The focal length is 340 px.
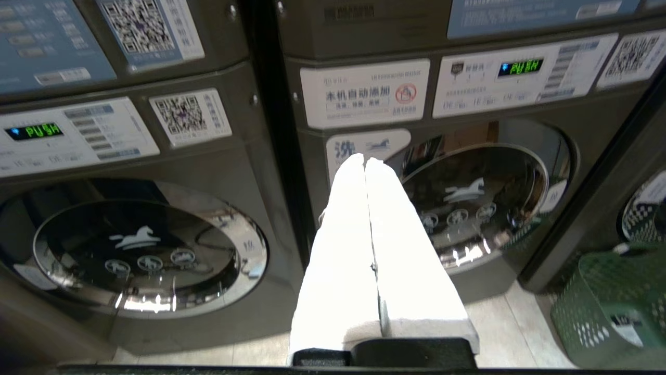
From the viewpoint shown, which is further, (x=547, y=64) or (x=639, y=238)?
(x=639, y=238)

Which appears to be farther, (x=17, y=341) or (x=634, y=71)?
(x=17, y=341)

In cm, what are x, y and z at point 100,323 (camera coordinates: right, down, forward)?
(-70.7, 40.1, 102.1)

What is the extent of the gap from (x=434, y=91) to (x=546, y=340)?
109.4 cm

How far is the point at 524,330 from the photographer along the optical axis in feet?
3.925

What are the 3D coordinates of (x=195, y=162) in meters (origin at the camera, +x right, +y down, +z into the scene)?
(-0.243, -0.052, 0.600)

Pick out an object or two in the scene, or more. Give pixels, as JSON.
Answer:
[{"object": "dark green perforated laundry basket", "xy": [608, 307]}]

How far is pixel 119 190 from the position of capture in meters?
0.625

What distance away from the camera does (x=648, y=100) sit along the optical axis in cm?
69.0

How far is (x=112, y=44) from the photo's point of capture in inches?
16.93

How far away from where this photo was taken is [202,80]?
1.619ft

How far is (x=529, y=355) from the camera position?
1.144 m

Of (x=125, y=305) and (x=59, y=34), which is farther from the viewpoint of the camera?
(x=125, y=305)

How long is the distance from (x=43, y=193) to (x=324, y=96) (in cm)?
53.2

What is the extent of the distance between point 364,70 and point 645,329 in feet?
4.656

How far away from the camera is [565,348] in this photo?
3.697ft

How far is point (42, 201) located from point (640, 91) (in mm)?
1125

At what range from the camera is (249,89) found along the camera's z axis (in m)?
0.540
